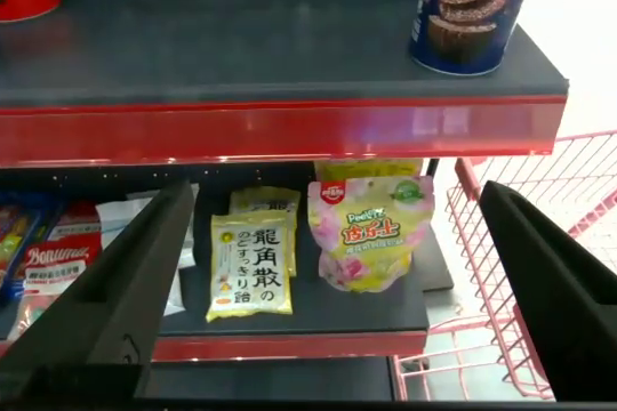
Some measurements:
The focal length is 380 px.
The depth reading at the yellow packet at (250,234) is 63 centimeters.
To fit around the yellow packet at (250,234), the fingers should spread 12 centimeters.
